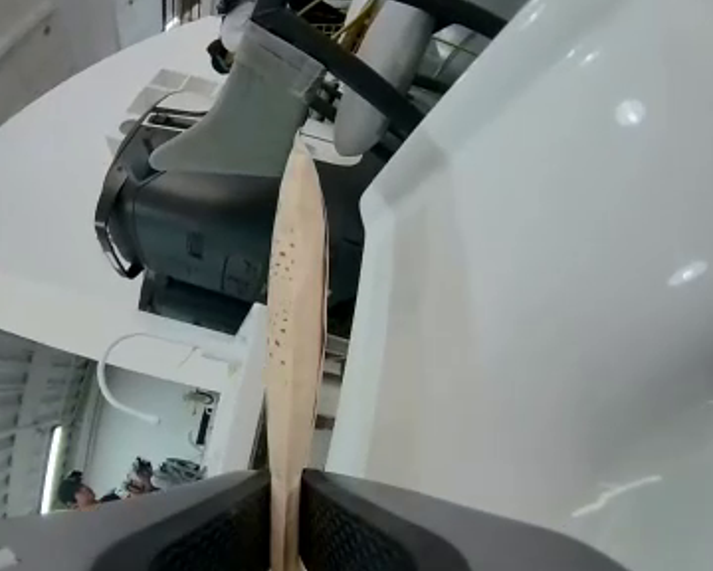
Query: Please determine whether point (470, 343) is closer to the camera than point (155, 538). True or false?
Result: false
Query: Say whether point (317, 149) is located less than 190 centimeters from the camera that shot this. True or false?
Result: true
Query: Distance to point (145, 439) exceeds distance to point (38, 177) by how much (centimeters)?
Result: Close to 140.3 centimeters.
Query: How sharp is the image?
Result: It is a bit soft and blurry, with bright glare spots on the shiny white surface.
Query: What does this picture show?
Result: A dark two-fingered gripper holds a long, thin, tan object with small dark specks, with white surfaces and dark equipment behind it.
Query: how far away is the point @ (298, 286) from the camera in this shot
[centimeters]
Result: It's about 10.9 centimeters away.
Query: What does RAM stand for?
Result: Random-access memory
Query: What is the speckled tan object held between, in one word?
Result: Jaws
